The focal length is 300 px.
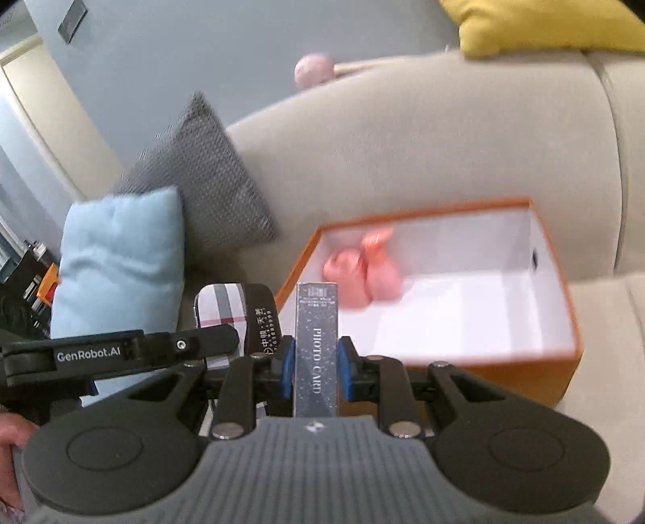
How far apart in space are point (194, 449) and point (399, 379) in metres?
0.058

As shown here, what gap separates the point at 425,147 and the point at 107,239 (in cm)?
46.3

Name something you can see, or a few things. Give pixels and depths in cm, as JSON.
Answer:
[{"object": "grey patterned cushion", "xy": [201, 176], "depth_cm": 37.9}, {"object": "plaid case", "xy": [225, 306], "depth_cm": 19.0}, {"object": "orange box", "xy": [524, 371], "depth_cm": 14.9}, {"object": "beige sofa", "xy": [443, 140], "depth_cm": 29.3}, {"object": "light blue cushion", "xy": [120, 257], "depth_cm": 37.2}, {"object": "grey photo card box", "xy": [316, 342], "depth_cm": 12.8}]

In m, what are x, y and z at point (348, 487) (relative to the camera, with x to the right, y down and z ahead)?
(0.004, 0.035, 0.043)

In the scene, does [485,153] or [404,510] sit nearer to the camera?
[404,510]

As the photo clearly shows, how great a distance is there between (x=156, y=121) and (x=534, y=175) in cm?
83.2

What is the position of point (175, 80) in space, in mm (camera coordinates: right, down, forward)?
(-350, -470, 534)

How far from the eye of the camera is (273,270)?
48.5 centimetres

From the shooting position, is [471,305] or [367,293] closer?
[471,305]

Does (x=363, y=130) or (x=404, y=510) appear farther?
(x=363, y=130)

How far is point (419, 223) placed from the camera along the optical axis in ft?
1.079

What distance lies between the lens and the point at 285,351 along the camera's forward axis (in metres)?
0.114

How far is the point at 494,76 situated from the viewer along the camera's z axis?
0.238 meters

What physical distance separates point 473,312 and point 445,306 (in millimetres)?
36

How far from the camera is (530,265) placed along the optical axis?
296 mm

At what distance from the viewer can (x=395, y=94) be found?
298mm

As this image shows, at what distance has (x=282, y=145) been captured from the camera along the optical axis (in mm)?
380

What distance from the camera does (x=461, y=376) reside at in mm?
80
